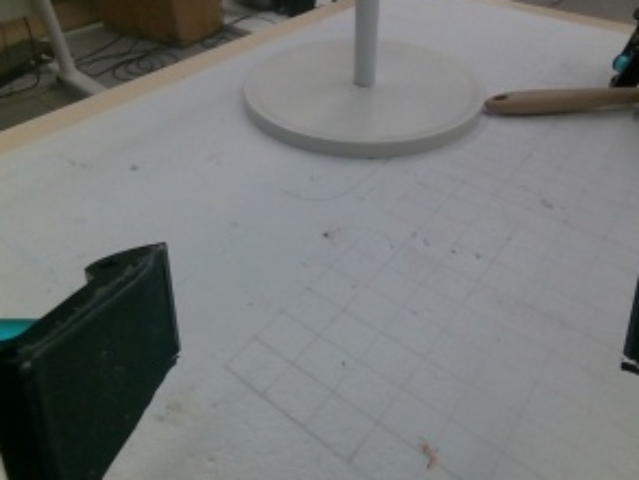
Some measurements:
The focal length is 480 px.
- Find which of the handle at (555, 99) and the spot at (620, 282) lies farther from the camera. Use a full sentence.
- As for the handle at (555, 99) and the spot at (620, 282), the farther away is the handle at (555, 99).
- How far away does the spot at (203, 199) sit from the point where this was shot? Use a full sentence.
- The z-distance from the camera to the spot at (203, 199) is 32.0 centimeters.
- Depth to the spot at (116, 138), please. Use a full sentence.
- From the viewpoint of this photo, the spot at (116, 138) is 38.4 centimeters away.
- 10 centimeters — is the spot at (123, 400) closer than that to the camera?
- Yes.
